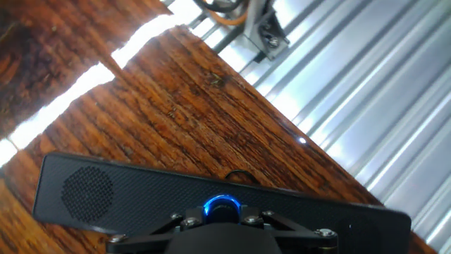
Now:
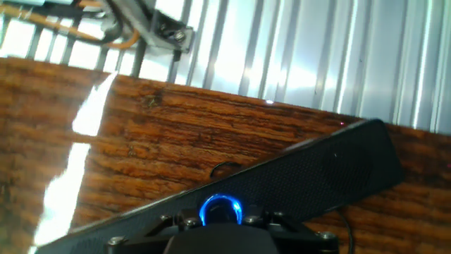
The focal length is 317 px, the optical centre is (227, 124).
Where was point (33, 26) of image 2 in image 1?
out of view
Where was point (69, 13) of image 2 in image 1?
out of view
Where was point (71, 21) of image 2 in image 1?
out of view
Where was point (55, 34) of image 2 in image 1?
out of view
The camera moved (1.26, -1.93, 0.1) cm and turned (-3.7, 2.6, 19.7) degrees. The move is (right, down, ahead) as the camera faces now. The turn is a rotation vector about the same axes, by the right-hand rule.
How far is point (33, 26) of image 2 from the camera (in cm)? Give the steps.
Same point in image 1: out of view, so can't triangulate
Depth by eye ≈ 34.9 cm
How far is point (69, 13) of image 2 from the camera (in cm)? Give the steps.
Same point in image 1: out of view, so can't triangulate
Depth by eye ≈ 35.3 cm
